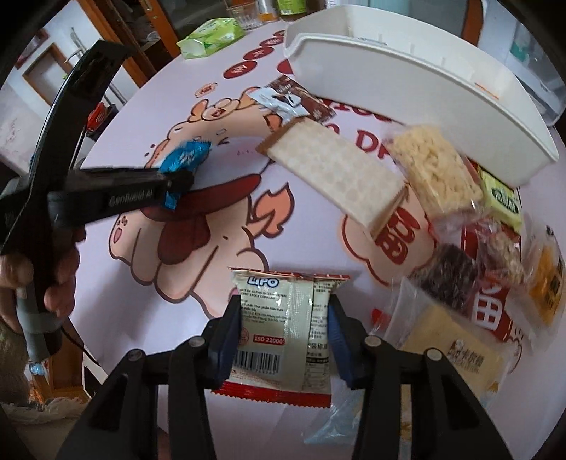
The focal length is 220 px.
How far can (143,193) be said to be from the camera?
4.07 inches

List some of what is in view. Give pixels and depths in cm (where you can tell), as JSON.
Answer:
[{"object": "tabletop", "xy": [311, 248], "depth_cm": 15.6}, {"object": "green tissue pack", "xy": [211, 37]}, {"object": "white bin", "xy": [407, 85], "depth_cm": 12.7}, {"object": "brown-and-white packet", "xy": [290, 99], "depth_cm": 18.3}, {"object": "wafer pack", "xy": [336, 170], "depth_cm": 15.6}]

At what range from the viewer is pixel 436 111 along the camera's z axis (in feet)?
0.434

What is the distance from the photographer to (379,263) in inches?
5.67

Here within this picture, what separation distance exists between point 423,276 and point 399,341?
0.050m

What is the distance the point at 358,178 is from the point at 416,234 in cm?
6.3

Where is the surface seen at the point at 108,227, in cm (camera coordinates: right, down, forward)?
(-21.7, -2.0, 20.3)

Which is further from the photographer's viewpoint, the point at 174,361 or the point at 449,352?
the point at 449,352

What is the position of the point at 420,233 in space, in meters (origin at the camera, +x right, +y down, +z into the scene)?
(0.107, -0.008, 0.144)

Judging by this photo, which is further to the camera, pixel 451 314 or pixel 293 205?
pixel 293 205

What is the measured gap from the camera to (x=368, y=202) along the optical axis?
0.476 feet

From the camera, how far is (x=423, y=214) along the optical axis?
14.8 centimetres

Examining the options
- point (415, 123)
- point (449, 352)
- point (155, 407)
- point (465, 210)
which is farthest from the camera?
point (415, 123)

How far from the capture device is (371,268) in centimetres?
14.4

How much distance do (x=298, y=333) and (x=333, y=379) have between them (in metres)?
0.060

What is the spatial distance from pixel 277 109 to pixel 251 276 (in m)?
0.170

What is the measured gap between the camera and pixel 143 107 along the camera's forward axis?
28.5cm

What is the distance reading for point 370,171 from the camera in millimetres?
150
